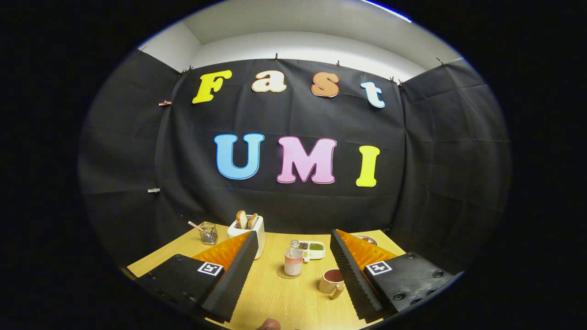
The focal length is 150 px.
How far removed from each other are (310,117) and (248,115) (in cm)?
38.0

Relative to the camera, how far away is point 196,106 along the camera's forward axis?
77.6 centimetres

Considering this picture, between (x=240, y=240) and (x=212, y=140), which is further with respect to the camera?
(x=212, y=140)

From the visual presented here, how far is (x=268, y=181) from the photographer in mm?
842

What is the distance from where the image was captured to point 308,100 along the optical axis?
2.857ft

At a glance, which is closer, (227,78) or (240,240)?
(240,240)

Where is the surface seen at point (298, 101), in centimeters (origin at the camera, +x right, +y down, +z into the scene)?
(0.3, -51.2, 86.3)

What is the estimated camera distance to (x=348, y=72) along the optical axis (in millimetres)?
912

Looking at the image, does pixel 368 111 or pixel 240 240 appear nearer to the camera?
pixel 240 240

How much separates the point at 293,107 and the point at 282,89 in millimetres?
180

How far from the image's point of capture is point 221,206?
0.804 meters

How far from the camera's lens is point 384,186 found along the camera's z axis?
948 millimetres

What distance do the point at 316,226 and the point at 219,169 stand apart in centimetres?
71.0

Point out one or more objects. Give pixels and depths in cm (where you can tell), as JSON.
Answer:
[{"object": "cup", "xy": [331, 280]}, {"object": "glass jar", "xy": [208, 233]}, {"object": "round coaster", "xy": [281, 272], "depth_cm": 42.5}, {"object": "wooden table", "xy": [275, 298]}, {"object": "small white divided dish", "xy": [312, 250], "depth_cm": 58.9}, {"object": "white toaster", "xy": [250, 229]}]

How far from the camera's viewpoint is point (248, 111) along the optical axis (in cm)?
82.9

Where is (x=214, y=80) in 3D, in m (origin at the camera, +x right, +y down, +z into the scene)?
(-0.624, -0.779, 0.799)

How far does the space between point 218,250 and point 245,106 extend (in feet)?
3.121

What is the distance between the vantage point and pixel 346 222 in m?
0.914
